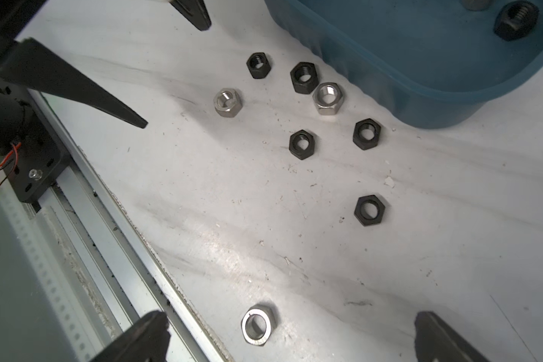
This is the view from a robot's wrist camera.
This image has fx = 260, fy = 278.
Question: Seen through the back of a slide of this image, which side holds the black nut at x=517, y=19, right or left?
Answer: left

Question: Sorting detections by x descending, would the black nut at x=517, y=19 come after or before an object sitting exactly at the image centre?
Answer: before

